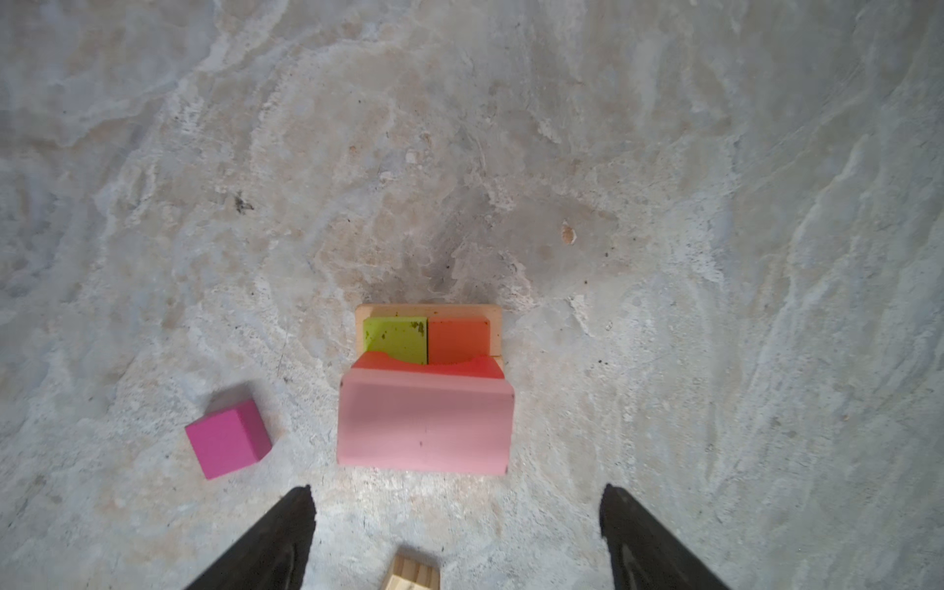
With the camera's rightward direction counted as positive, is the sideways correction the gripper needs to line up with the pink block at column 231, row 443 positive or negative?
negative
If the picture were flipped upside down, would the orange block at column 457, row 342 be above the pink block at column 231, row 443?
no
If this photo were mirrored horizontally, would the orange block at column 457, row 342 appear to the left or right of the pink block at column 231, row 443?
left
Suppose the image is mirrored top-to-bottom; is the lime green block at column 395, row 337 then positioned higher in it than the pink block at column 231, row 443?
no
